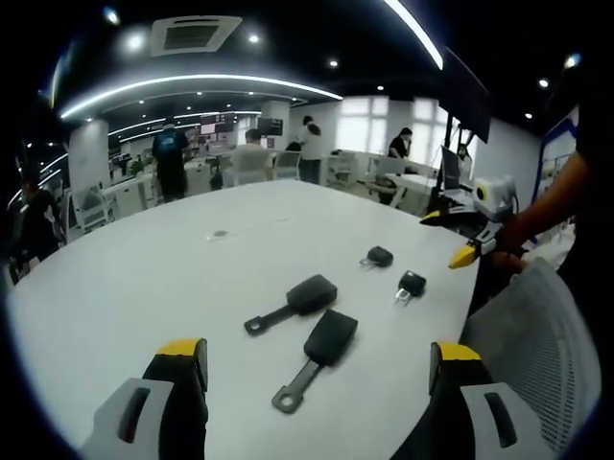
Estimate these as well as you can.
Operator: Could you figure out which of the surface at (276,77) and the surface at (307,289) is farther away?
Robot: surface at (276,77)
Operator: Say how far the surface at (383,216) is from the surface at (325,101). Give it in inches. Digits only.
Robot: 229.5
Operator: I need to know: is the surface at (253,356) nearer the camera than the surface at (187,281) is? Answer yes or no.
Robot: Yes
